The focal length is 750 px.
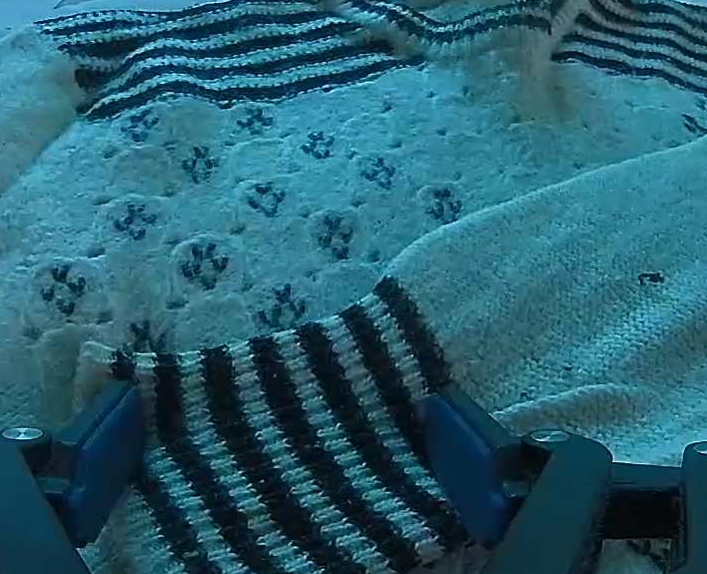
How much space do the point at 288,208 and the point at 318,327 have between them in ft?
0.16

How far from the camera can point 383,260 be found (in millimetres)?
200

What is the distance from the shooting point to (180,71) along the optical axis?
248mm

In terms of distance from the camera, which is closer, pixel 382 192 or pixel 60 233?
pixel 60 233

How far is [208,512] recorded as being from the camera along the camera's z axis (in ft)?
0.47

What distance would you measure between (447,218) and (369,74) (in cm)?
7.9

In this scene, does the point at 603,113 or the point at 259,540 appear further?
the point at 603,113

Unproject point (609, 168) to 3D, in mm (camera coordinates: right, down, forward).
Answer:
(84, -37, 232)

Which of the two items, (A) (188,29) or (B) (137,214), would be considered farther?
(A) (188,29)

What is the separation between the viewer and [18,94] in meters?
0.22

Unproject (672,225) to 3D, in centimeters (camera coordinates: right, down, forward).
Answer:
(9.8, -1.7, 21.5)

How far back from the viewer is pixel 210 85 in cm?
24.8

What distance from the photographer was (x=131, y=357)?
163 millimetres

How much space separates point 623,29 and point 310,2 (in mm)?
145

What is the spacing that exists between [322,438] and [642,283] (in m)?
0.10

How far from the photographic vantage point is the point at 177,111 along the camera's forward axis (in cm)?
22.7

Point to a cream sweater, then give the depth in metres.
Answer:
(247, 194), 0.211 metres

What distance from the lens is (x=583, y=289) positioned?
7.63 inches
